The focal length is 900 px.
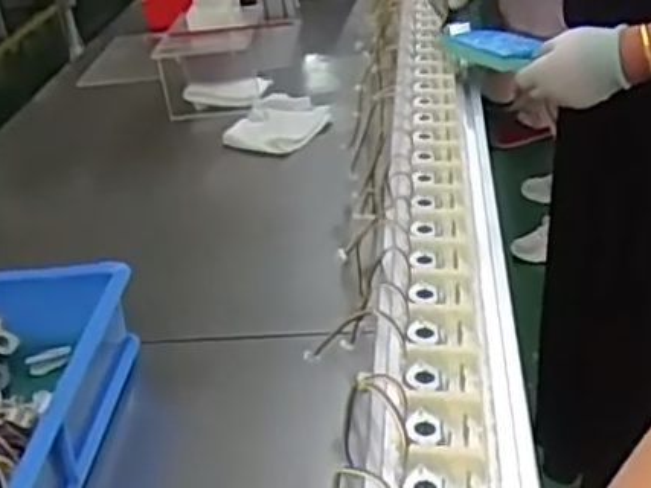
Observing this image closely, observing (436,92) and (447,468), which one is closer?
(447,468)

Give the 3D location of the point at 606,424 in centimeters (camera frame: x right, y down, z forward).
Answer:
(45.7, 29.5, 146.9)

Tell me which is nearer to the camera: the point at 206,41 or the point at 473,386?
the point at 473,386

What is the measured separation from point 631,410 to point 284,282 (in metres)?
0.623

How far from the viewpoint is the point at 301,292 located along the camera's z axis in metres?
1.280

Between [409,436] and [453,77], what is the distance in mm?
662

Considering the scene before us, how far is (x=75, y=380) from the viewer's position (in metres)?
0.754

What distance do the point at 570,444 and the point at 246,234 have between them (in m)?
0.657

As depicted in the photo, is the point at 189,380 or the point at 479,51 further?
the point at 479,51

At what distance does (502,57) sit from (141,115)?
0.786 m

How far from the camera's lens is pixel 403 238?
0.755 metres

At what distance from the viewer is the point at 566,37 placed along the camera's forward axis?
974 mm

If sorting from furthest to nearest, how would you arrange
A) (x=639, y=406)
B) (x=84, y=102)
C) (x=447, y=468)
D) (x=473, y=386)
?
1. (x=84, y=102)
2. (x=639, y=406)
3. (x=473, y=386)
4. (x=447, y=468)

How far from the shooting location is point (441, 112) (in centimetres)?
102.3

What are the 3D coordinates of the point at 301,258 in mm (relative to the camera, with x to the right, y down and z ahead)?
(-34, 20, 1268)

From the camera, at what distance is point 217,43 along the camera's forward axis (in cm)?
144.8

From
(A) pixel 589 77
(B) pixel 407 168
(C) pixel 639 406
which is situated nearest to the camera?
(B) pixel 407 168

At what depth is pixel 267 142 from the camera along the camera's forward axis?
1.337 m

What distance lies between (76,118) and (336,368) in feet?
2.919

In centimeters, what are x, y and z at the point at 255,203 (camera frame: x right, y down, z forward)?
(-9.9, -5.7, 128.0)

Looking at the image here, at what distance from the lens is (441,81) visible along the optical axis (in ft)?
3.595

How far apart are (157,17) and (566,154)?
1.148m

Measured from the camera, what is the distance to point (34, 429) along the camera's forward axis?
697 millimetres
